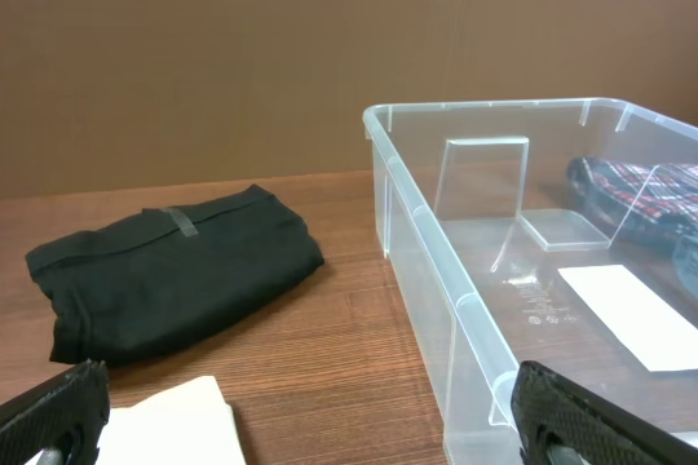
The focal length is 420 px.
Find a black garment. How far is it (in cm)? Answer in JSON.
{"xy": [148, 284], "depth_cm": 34.3}
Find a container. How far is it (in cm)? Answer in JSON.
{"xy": [500, 212], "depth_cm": 49.5}
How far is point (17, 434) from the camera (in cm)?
6.7
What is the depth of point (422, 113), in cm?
43.1
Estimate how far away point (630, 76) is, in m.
0.608
